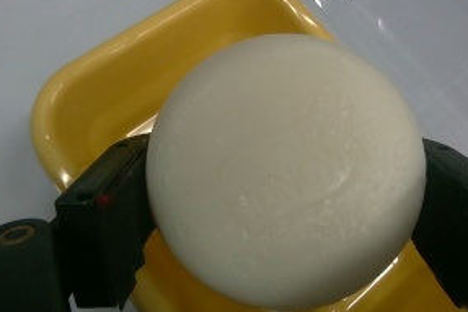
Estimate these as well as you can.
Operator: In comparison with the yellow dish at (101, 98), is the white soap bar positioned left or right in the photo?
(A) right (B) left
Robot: A
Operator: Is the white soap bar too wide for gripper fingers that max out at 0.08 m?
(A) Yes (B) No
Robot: B
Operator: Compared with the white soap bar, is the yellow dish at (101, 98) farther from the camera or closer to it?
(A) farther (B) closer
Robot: A
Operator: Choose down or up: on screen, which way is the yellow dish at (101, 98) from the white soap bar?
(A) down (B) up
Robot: B
